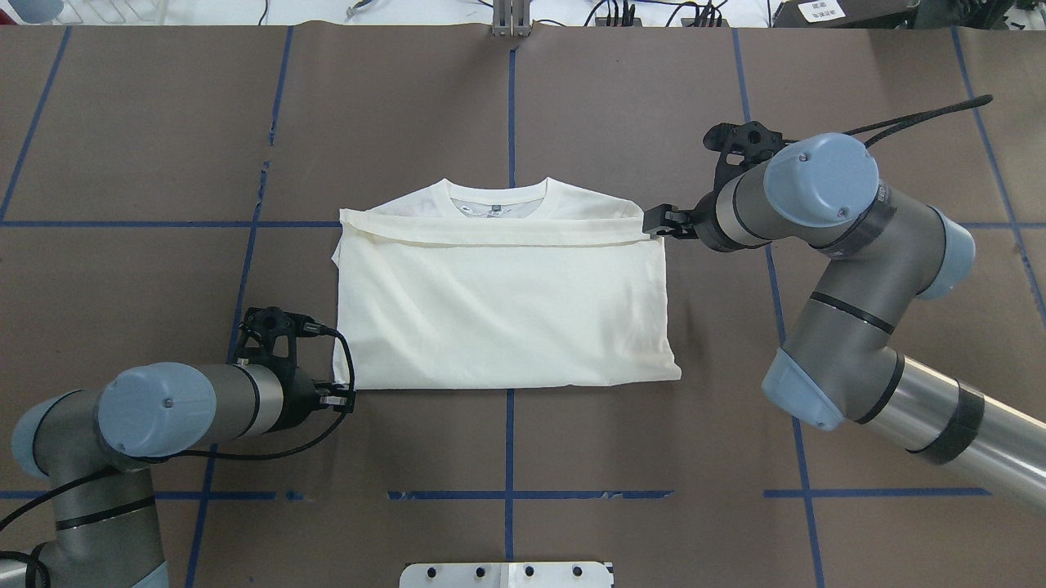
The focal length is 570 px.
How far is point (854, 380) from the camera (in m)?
0.500
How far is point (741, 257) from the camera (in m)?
0.887
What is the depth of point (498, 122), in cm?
97.3
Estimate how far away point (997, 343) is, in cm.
83.7
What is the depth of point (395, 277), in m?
0.848
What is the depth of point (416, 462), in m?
0.770
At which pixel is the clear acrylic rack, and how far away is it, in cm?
(82, 12), 116.0 cm
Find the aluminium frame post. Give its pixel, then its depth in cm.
(511, 18), 99.0 cm
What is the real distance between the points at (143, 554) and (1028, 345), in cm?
113.7
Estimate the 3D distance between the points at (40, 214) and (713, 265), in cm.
105.4
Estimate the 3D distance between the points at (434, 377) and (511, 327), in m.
0.130
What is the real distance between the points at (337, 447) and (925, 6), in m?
1.371
